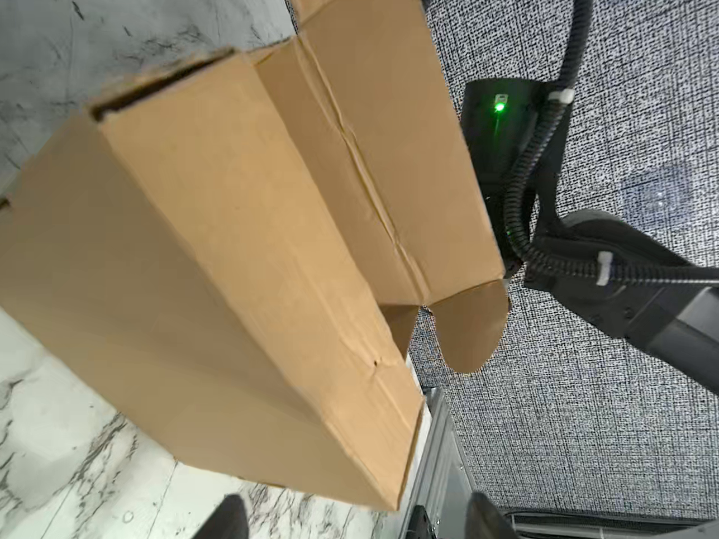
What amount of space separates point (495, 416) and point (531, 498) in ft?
0.582

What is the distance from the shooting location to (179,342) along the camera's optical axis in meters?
0.117

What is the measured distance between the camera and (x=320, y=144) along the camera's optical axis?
0.176m

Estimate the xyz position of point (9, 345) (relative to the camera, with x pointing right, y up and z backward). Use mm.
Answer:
(-155, -32, -160)

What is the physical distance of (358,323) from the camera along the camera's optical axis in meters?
0.149

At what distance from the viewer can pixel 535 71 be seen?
0.449 m

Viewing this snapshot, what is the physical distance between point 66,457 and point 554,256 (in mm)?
269

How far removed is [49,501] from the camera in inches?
6.22

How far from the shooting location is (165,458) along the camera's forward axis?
20.7 centimetres

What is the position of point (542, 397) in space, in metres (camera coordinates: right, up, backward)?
(0.287, -0.191, -0.586)

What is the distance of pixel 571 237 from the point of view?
21.7cm

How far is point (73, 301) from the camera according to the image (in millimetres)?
127

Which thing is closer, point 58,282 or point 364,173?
point 58,282

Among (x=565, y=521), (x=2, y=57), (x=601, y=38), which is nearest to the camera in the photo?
(x=2, y=57)

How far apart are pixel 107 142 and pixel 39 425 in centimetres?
15.6

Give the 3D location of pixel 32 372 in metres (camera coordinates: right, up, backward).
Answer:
(-0.149, -0.044, -0.164)

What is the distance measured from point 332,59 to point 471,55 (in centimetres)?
37.4

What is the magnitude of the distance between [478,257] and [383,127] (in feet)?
0.269

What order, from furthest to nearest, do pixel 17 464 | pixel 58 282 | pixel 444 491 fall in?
pixel 444 491
pixel 17 464
pixel 58 282

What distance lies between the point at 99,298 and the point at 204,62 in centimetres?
7.5

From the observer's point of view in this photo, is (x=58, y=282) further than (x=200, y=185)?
Yes

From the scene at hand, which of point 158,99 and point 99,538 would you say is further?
point 99,538

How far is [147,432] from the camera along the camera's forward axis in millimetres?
198
